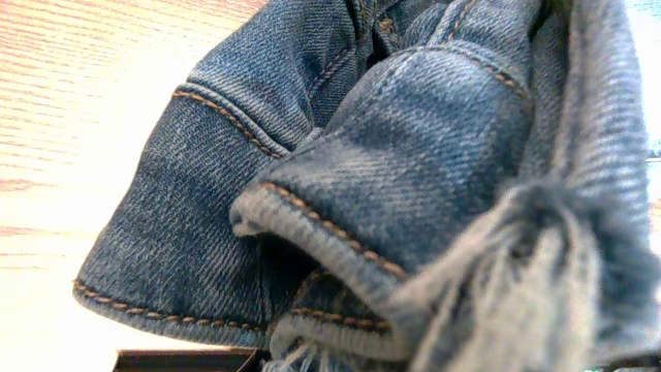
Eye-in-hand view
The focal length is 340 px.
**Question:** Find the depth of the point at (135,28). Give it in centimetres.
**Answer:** Estimated at 18.7 cm.

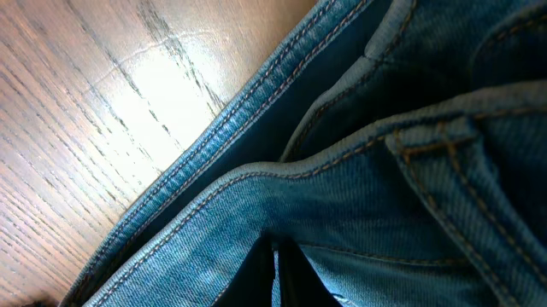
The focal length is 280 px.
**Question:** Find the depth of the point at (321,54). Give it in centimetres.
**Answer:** Estimated at 8.8 cm.

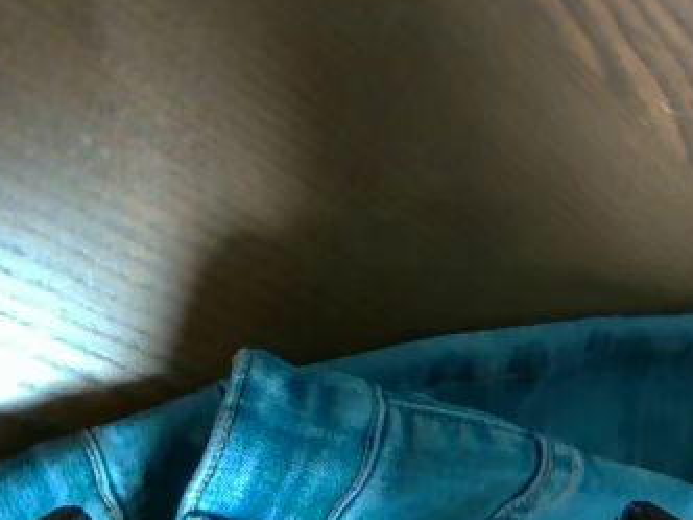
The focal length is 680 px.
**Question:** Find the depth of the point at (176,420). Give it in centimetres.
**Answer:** Estimated at 19.5 cm.

